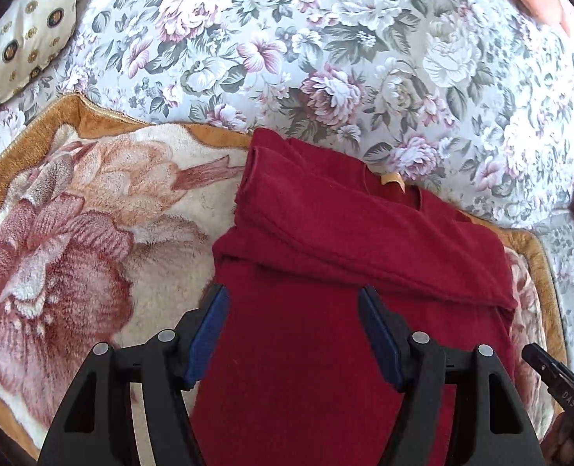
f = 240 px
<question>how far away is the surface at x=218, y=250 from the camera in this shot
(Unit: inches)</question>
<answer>7.2 inches.</answer>
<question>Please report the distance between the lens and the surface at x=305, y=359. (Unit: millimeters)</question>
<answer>151 millimeters.</answer>
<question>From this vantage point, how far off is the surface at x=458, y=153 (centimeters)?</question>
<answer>29.2 centimeters.</answer>
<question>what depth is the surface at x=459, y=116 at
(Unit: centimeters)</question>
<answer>26.4 centimeters.</answer>
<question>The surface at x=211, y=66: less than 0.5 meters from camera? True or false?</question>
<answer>True.</answer>
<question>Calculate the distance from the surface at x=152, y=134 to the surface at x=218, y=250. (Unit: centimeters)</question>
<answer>19.8 centimeters.</answer>
